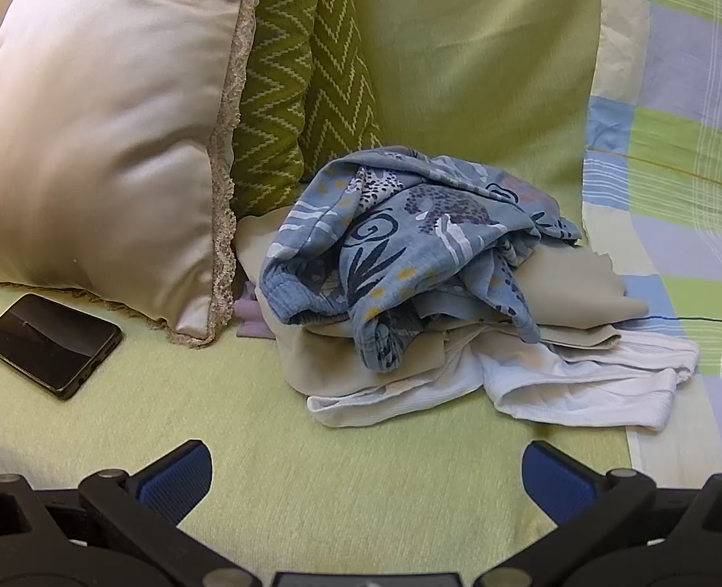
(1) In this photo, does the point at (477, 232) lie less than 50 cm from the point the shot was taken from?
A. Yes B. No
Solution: A
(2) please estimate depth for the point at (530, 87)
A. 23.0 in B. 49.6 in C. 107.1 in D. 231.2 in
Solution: A
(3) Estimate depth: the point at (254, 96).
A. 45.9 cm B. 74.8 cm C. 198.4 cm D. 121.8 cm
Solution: A
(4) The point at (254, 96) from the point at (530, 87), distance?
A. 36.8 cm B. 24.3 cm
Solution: A
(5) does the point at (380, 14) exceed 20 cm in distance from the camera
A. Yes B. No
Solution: A
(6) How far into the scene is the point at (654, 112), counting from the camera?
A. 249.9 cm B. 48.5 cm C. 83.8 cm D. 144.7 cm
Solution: B
